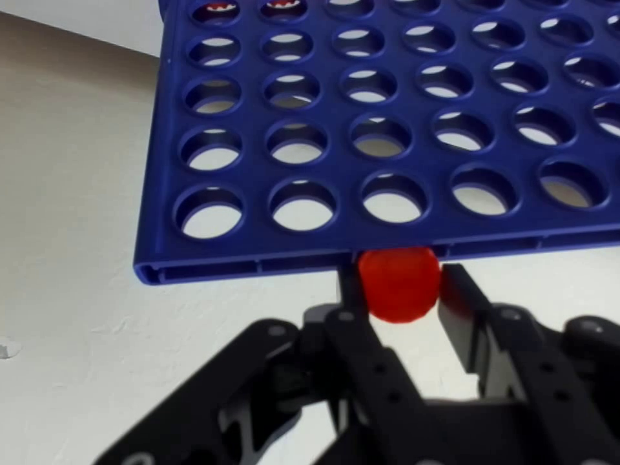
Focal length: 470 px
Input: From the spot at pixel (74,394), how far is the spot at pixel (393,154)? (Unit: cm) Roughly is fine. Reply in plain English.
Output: Close to 23 cm.
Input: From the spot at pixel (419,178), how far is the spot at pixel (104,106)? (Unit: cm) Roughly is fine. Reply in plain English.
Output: Close to 30 cm.
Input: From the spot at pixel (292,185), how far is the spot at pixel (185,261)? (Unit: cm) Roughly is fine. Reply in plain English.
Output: Close to 5 cm.
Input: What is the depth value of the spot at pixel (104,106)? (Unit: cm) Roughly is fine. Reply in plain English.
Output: I'd estimate 38 cm.
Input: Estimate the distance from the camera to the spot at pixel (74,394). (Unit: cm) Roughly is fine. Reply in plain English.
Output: That's 28 cm.
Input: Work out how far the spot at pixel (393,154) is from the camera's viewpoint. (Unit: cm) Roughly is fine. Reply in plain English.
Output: The spot at pixel (393,154) sits about 19 cm away.
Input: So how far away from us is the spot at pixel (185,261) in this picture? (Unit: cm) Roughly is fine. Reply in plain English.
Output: That's 15 cm.
